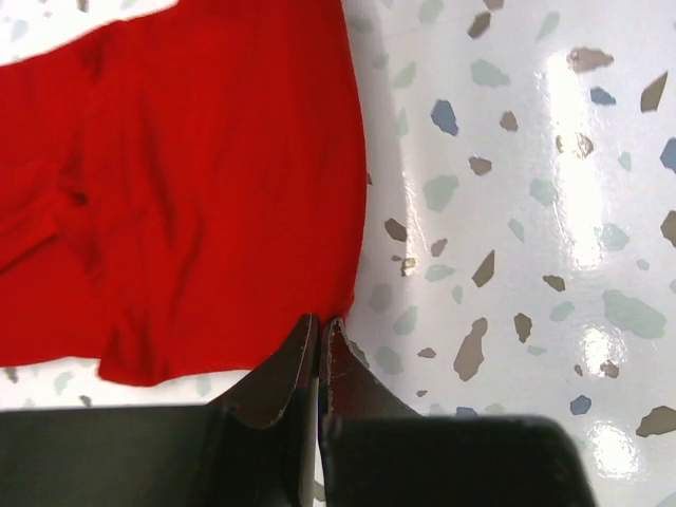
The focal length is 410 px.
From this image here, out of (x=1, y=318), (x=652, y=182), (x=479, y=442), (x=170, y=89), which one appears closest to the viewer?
(x=479, y=442)

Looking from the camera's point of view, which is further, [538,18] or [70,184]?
[70,184]

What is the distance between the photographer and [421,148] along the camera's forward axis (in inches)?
8.15

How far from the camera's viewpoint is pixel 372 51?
216 mm

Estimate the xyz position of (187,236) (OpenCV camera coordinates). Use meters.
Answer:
(-0.087, -0.012, 0.228)

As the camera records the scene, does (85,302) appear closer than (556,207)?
No

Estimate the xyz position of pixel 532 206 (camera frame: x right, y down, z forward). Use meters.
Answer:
(0.088, -0.024, 0.192)

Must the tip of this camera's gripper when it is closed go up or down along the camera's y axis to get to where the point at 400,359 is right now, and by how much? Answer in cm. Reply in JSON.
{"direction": "down", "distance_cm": 2.7}

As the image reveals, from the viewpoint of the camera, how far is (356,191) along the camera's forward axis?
200mm

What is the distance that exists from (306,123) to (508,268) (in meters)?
0.122

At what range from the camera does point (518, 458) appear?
0.031m

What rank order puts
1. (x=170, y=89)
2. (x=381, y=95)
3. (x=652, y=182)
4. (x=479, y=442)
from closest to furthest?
(x=479, y=442)
(x=652, y=182)
(x=381, y=95)
(x=170, y=89)

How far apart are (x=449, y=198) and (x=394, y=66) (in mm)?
75

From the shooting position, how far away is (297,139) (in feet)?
0.690

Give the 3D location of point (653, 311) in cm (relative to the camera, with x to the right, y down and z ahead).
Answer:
(13.4, 2.4, 17.7)

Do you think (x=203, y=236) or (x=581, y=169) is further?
(x=203, y=236)

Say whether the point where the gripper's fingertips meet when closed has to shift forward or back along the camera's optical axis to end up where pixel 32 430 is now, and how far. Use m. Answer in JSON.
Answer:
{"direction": "back", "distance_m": 0.116}

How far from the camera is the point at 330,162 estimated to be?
205mm

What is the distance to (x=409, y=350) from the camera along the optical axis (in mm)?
205

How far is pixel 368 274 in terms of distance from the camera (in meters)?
0.213

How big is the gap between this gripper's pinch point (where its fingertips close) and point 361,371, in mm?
56

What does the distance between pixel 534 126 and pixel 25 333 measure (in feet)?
1.032

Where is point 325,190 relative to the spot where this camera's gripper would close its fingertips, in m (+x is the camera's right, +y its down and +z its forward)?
(-0.001, -0.057, 0.057)

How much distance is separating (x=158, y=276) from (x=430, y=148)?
162 mm

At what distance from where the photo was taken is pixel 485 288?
0.197 meters

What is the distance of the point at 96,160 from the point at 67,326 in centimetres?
10.2

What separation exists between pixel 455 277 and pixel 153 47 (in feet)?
0.713
